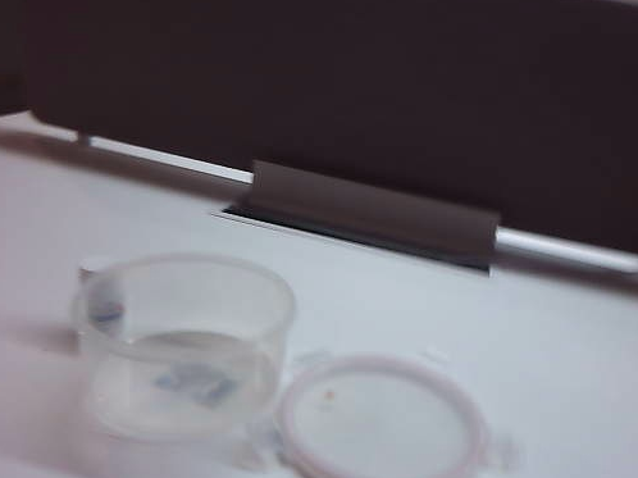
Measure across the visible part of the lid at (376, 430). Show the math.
True span ≈ 15.4 cm
Edges: (281, 430), (486, 430)
Apparent span = 486 - 281 = 205 px
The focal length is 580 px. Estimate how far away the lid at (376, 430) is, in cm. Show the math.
Depth = focal length · true span / apparent span = 580 · 15.4 / 205 = 43.6 cm
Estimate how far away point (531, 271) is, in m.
0.77
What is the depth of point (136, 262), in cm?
47.3
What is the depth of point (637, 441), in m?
0.47
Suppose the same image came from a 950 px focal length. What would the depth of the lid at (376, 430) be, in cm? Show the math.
Depth = focal length · true span / apparent span = 950 · 15.4 / 205 = 71.4 cm
